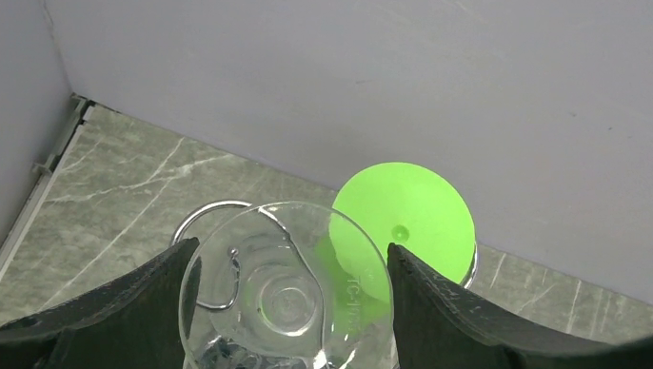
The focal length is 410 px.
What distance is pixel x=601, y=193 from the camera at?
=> 46.7 cm.
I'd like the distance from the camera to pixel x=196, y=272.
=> 13.4 cm.
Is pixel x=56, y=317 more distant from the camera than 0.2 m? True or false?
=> False.
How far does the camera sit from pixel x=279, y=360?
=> 13.3 cm.
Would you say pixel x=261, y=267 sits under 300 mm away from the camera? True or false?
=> True.
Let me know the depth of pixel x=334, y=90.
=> 41.9 cm.
